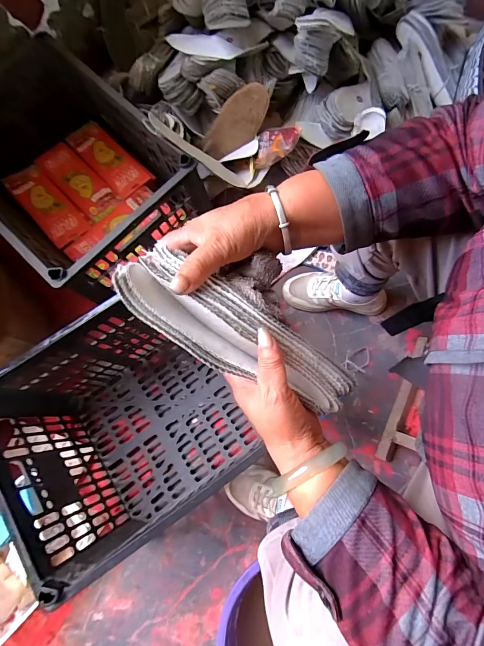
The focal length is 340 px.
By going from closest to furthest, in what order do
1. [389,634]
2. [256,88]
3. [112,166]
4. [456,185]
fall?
[389,634] → [456,185] → [256,88] → [112,166]

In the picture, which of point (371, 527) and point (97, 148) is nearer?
point (371, 527)

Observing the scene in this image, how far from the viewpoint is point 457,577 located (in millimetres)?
238

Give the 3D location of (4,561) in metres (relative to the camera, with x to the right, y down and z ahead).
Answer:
(-0.434, 0.449, 0.741)

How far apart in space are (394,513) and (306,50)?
0.749m

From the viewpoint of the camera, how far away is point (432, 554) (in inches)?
9.80

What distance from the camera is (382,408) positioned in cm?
74.8

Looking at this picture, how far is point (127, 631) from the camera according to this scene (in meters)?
0.743

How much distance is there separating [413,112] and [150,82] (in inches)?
22.89

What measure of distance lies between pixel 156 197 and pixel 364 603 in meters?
0.647

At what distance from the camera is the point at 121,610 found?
0.751 m

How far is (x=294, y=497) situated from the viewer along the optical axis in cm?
29.1

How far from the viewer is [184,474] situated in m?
0.781

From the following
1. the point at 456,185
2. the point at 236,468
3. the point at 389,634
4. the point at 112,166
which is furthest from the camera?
the point at 112,166

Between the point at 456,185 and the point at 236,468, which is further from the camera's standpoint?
the point at 236,468

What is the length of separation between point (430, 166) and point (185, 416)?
699 millimetres

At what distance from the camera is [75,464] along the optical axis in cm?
74.3

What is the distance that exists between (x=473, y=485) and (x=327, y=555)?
0.125 m

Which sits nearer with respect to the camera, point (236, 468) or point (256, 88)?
point (236, 468)

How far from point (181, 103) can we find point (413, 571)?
874 millimetres

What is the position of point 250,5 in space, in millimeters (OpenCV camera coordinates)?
(31, -683, 720)

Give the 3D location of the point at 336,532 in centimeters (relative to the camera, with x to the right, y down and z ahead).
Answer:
(7.8, 16.3, 26.3)

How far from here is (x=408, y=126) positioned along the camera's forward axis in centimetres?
29.6
